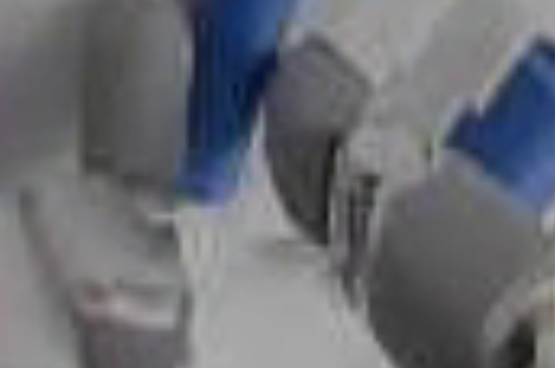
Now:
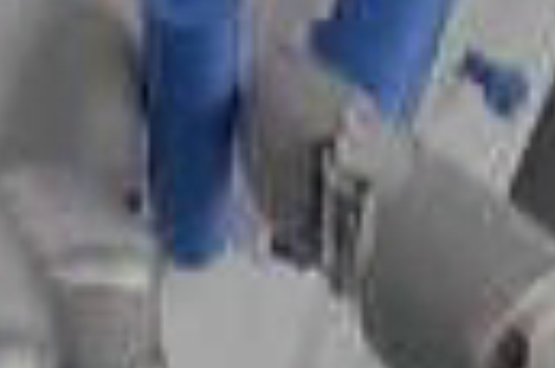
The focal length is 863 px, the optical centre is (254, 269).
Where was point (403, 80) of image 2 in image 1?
[523, 198]
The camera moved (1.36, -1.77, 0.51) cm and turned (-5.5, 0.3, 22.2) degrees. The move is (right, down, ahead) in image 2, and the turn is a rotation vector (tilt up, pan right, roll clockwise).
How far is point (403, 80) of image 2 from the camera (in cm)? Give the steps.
Match in image 1: (523, 198)
Lens distortion: too large to triangulate
Depth ≈ 16.0 cm
